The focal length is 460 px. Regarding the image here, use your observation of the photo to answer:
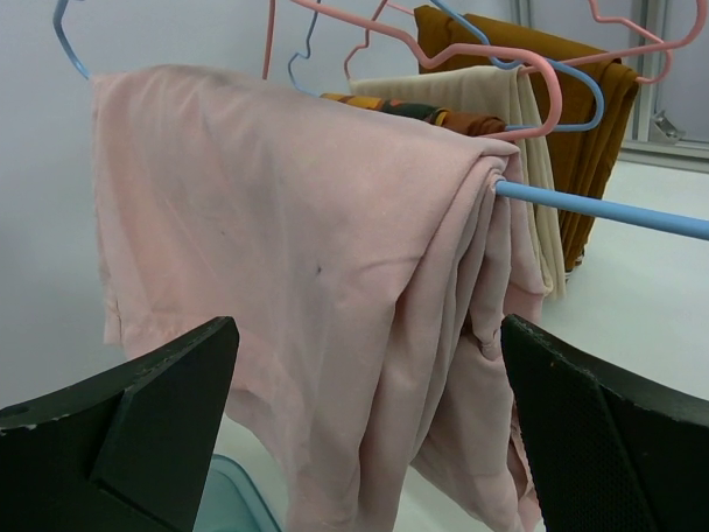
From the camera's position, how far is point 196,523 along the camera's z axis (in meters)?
0.454

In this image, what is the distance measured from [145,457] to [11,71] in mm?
576

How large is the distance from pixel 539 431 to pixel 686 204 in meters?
0.689

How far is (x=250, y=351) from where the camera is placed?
21.1 centimetres

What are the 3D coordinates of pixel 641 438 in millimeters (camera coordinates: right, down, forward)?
(45, 27, 70)

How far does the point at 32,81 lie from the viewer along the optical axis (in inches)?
19.94

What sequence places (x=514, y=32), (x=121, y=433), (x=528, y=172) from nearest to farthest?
(x=121, y=433) < (x=528, y=172) < (x=514, y=32)

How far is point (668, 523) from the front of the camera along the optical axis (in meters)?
0.066

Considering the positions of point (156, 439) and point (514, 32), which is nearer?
point (156, 439)

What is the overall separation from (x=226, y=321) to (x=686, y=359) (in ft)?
1.633

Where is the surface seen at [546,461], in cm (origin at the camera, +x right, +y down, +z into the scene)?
(4.7, 4.8, 10.9)

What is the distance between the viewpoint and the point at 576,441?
0.093 meters

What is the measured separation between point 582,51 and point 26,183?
2.013ft

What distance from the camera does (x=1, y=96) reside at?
19.55 inches

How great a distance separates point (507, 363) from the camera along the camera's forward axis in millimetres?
141

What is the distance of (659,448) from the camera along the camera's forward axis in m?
0.066

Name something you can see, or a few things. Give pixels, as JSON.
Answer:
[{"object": "blue hanger", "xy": [618, 211]}, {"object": "pale pink trousers", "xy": [334, 257]}]

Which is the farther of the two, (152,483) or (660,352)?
(660,352)
